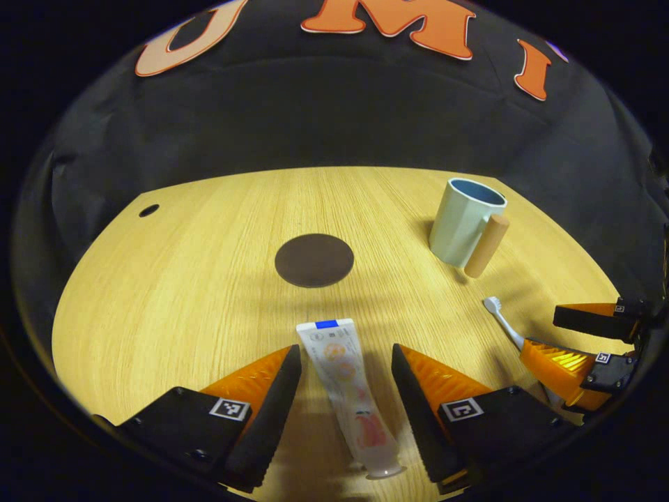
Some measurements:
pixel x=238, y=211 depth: 0.304 m
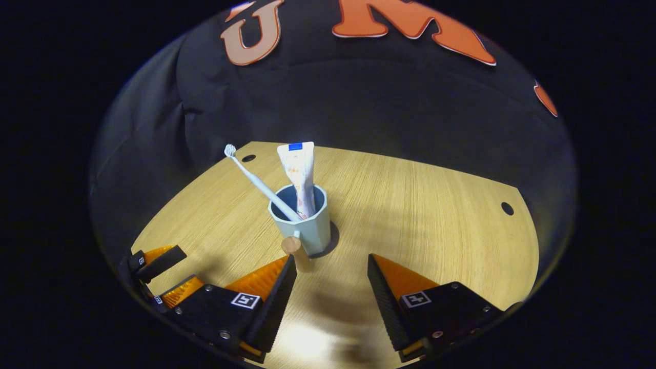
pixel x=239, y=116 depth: 0.505 m
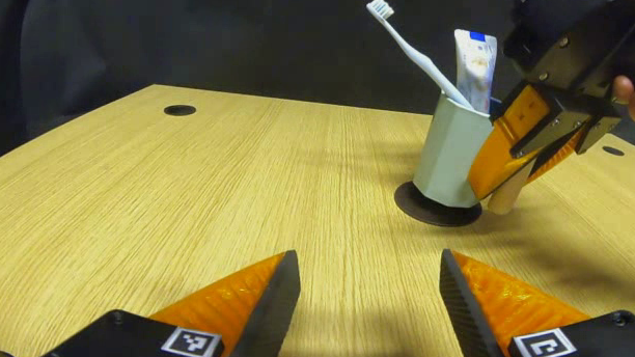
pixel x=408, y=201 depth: 0.349 m
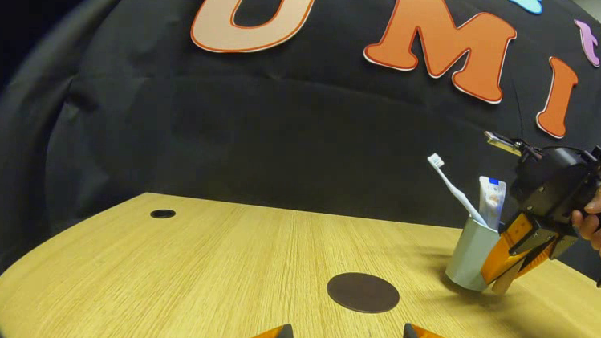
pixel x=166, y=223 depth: 0.419 m
